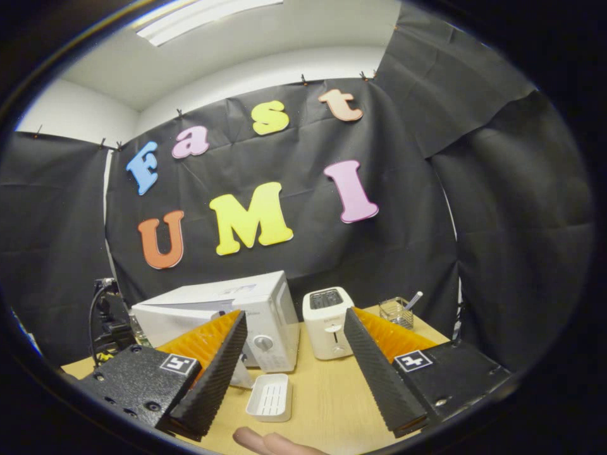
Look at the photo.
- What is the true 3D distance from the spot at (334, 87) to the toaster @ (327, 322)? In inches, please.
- 52.3 inches
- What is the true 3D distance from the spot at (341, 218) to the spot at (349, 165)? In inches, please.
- 11.1 inches
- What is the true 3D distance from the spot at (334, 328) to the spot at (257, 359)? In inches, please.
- 7.7 inches
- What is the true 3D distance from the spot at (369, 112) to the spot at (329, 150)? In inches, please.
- 14.4 inches
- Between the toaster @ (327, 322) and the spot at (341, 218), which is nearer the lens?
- The toaster @ (327, 322)
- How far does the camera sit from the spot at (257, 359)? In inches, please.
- 14.4 inches
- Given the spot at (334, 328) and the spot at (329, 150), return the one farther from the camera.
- The spot at (329, 150)
